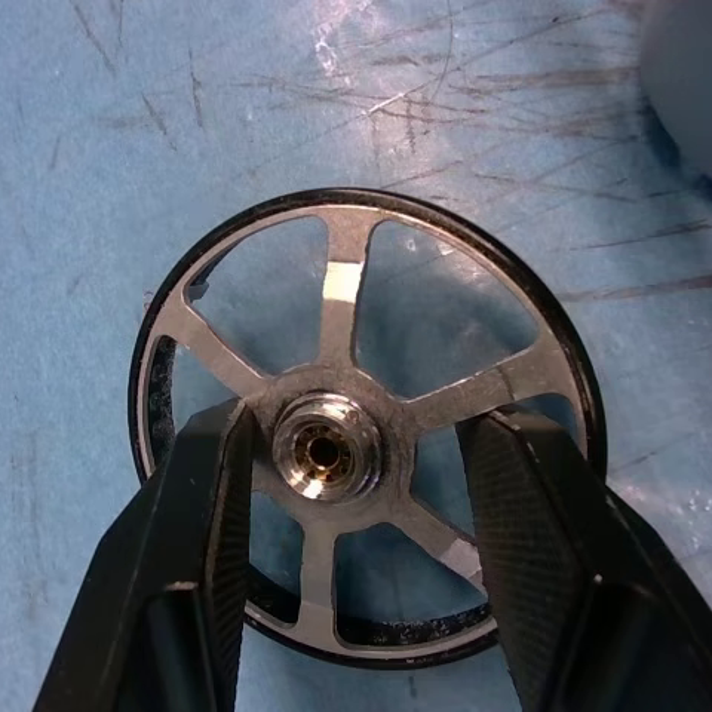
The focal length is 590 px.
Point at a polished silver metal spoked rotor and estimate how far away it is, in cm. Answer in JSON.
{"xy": [335, 463], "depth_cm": 10.2}
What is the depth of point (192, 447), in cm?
8.1
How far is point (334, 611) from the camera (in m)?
0.113
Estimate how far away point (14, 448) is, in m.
0.153
